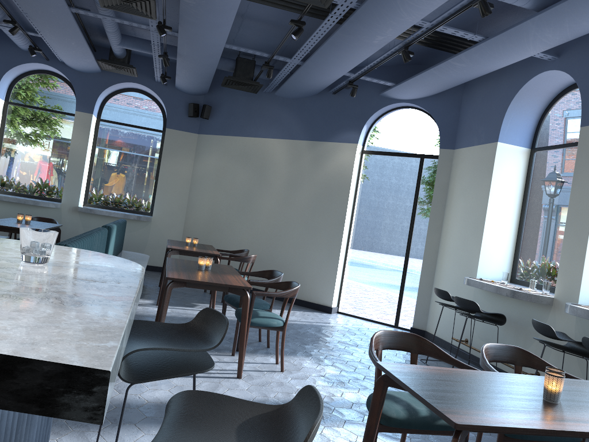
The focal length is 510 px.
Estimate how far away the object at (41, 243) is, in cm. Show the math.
Edges: (20, 235), (57, 235)
Physical size ≈ 11.8 cm
Size in pixels = 57 - 20 = 37 px
Depth = focal length × physical size / size in pixels = 510 × 11.8 / 37 = 162.6 cm
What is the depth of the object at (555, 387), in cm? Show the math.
Edges: (557, 368), (551, 403)
Physical size ≈ 15.2 cm
Size in pixels = √((557 - 551)² + (403 - 368)²) = 36 px
Depth = focal length × physical size / size in pixels = 510 × 15.2 / 36 = 215.3 cm
